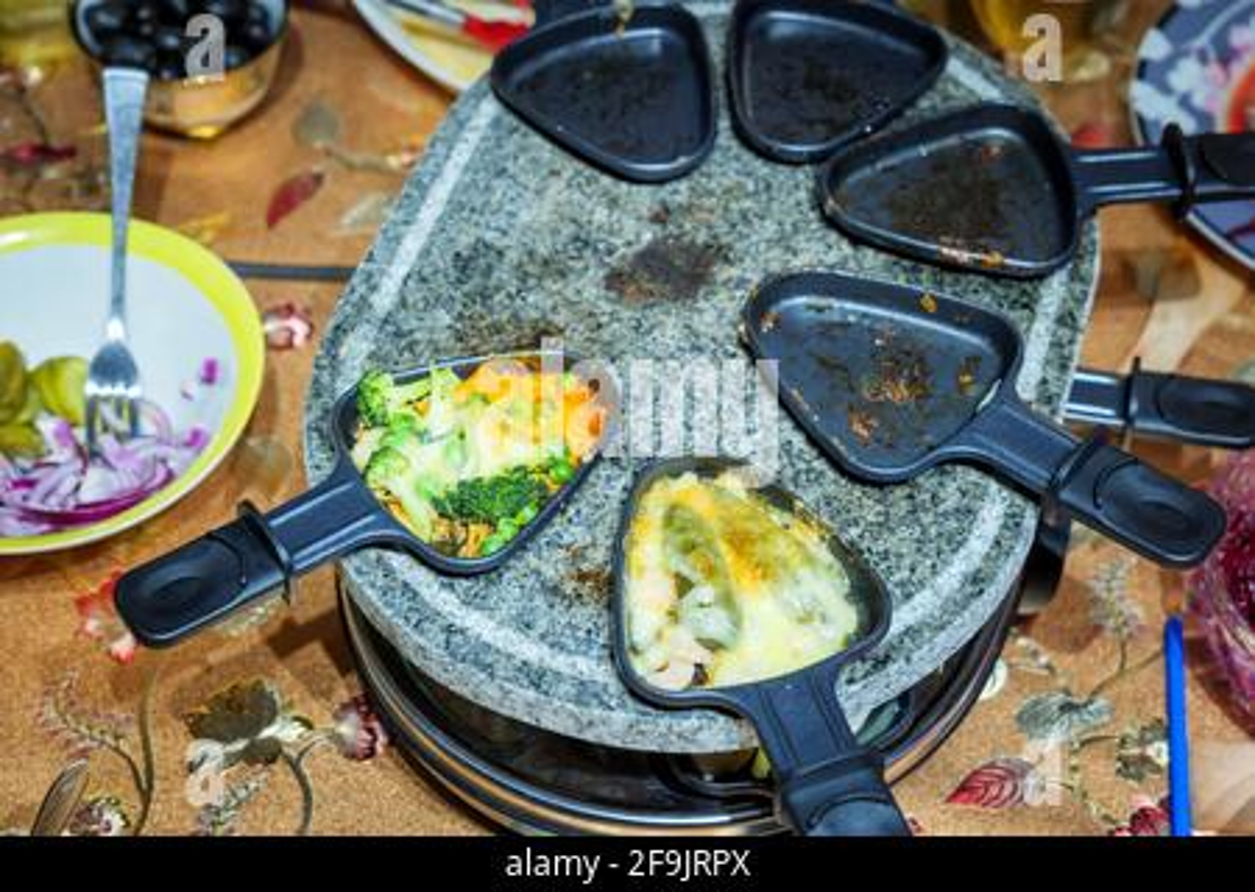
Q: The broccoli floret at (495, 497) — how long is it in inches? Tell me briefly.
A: Probably 1.5 inches.
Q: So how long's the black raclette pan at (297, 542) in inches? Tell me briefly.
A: It's about 6.6 inches long.
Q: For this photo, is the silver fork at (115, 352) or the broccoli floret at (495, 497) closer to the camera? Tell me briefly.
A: Pretty sure it's the broccoli floret.
